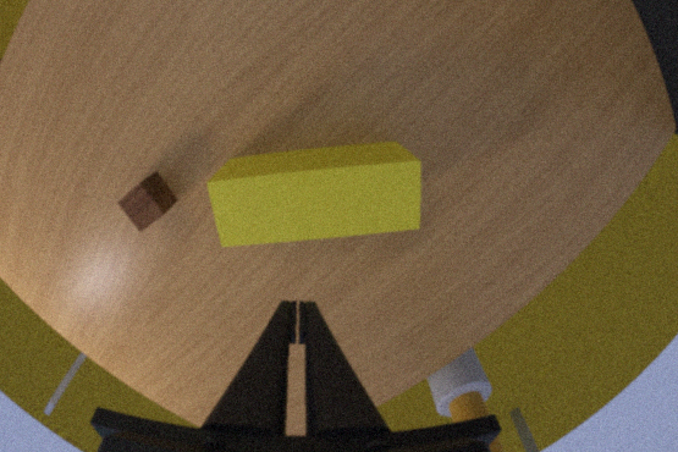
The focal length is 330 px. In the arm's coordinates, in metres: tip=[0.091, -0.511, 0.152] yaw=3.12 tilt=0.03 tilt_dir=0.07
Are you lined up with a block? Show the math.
Block: at (317, 193)
Going straight down, the gripper lands at: (305, 199)
Offset right in the picture ~ 0.008 m
Offset up in the picture ~ 0.004 m
Picture right, in the arm's axes = (cos(yaw), sin(yaw)) = (cos(3.12), sin(3.12)) = (-1.000, 0.022)
Picture up, in the arm's axes = (-sin(yaw), cos(yaw)) = (-0.022, -1.000)
Move = offset right * picture right + offset up * picture up = 0.008 * (-1.000, 0.022) + 0.004 * (-0.022, -1.000) = (-0.008, -0.004) m
Target = tip + move = (0.091, -0.511) + (-0.008, -0.004) = (0.083, -0.515) m
Distance to move = sqrt((-0.008)**2 + (-0.004)**2) = 0.009 m
Lined up (within 0.02 m)? 0.009 < 0.02, so yes
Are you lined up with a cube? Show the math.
Cube: at (148, 202)
Going straight down, the gripper lands at: (305, 199)
Offset right in the picture ~ -0.136 m
Offset up in the picture ~ -0.020 m
Picture right, in the arm's axes = (cos(yaw), sin(yaw)) = (cos(3.12), sin(3.12)) = (-1.000, 0.022)
Picture up, in the arm's axes = (-sin(yaw), cos(yaw)) = (-0.022, -1.000)
Move = offset right * picture right + offset up * picture up = -0.136 * (-1.000, 0.022) + (-0.020) * (-0.022, -1.000) = (0.136, 0.017) m
Target = tip + move = (0.091, -0.511) + (0.136, 0.017) = (0.227, -0.494) m
Distance to move = sqrt(0.136**2 + 0.017**2) = 0.137 m
Lined up (within 0.02 m)? 0.137 >= 0.02, so no
